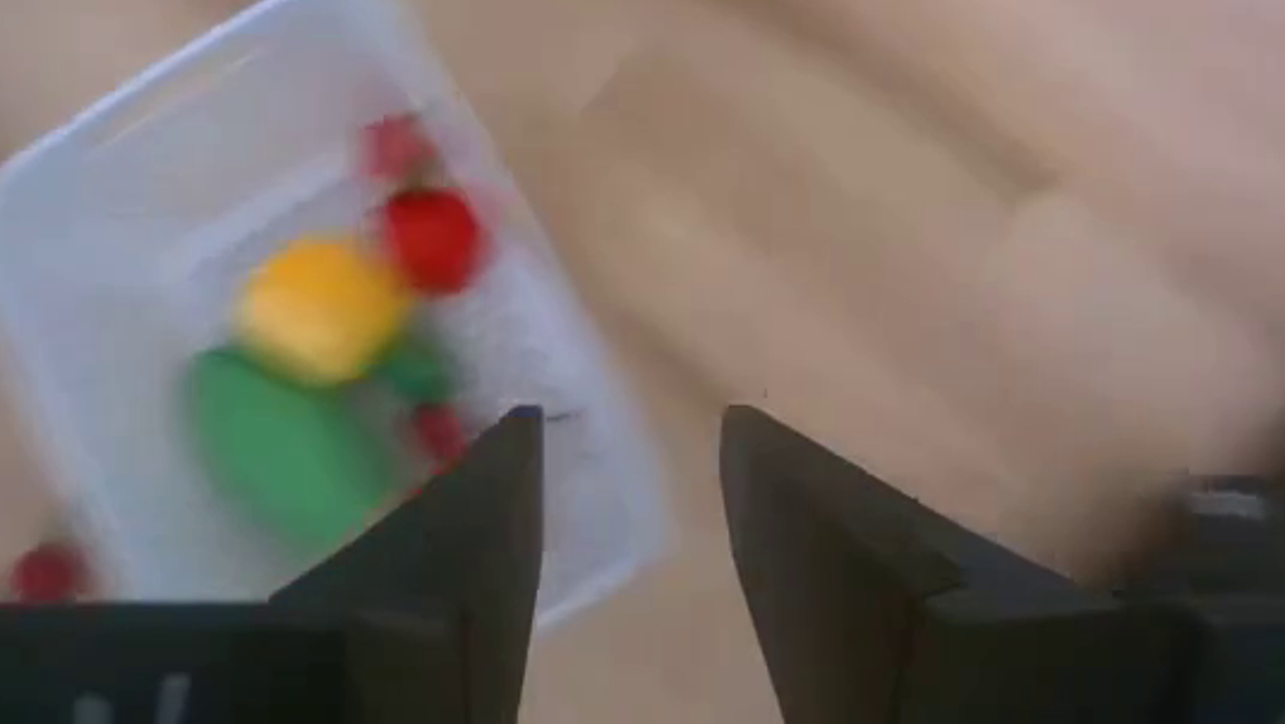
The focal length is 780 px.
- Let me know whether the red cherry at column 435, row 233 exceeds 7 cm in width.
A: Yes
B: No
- B
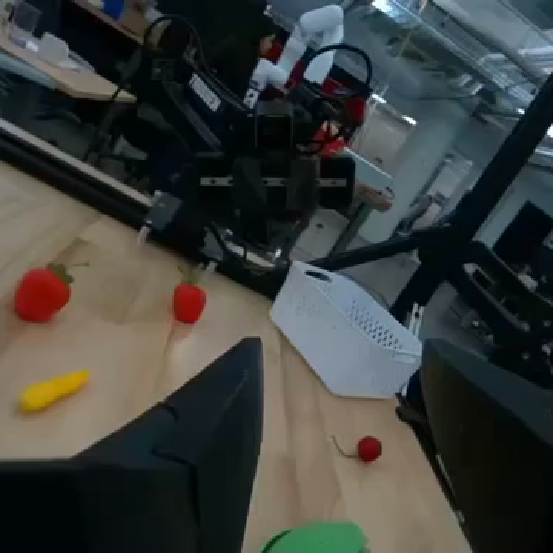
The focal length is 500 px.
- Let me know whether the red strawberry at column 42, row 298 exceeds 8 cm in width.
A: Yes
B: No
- B
